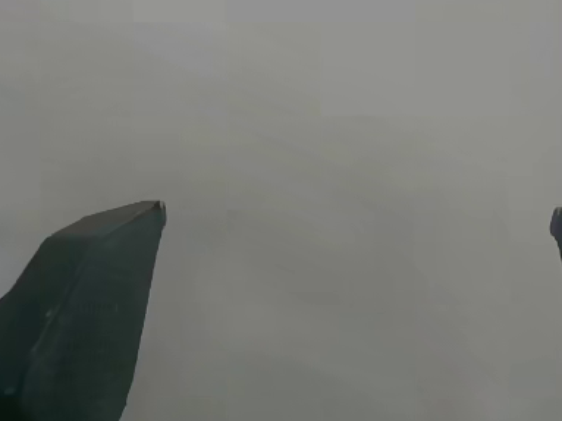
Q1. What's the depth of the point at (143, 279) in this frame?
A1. 3.6 in.

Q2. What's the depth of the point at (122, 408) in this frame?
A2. 3.2 in.

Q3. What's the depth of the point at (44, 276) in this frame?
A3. 2.7 in.

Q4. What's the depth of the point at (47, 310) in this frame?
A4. 2.5 in.

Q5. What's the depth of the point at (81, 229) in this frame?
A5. 3.1 in.

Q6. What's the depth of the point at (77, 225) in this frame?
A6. 3.3 in.

